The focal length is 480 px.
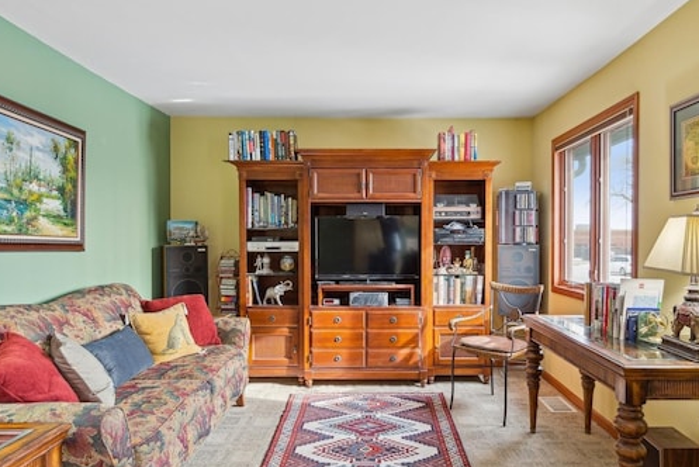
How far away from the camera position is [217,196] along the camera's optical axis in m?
4.80

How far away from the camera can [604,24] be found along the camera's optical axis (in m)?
2.71

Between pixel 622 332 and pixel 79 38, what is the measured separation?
139 inches

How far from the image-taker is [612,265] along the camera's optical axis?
3382mm

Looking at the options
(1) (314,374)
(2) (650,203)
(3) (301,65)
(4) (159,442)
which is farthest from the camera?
(1) (314,374)

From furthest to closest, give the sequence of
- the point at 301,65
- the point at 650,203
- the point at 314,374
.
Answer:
1. the point at 314,374
2. the point at 301,65
3. the point at 650,203

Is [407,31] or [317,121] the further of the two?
[317,121]

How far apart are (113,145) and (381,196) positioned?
7.30ft

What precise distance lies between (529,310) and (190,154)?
358 cm

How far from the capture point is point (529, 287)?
3875 millimetres

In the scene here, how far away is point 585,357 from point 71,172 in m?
3.35

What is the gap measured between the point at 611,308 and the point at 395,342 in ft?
6.66

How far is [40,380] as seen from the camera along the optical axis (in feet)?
6.68

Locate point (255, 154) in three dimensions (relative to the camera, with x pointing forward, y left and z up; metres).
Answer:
(4.29, 0.84, 0.71)

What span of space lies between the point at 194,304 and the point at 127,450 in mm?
1889

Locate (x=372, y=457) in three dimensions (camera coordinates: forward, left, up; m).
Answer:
(2.77, -0.13, -1.32)

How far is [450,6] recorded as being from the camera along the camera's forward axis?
8.25 ft

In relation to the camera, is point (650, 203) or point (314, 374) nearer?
point (650, 203)

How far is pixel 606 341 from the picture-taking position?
2300mm

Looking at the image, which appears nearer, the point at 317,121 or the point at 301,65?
the point at 301,65

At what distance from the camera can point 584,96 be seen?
3687 mm

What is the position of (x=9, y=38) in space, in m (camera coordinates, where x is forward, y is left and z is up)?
(2.79, 1.93, 1.10)

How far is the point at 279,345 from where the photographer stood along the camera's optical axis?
4270mm
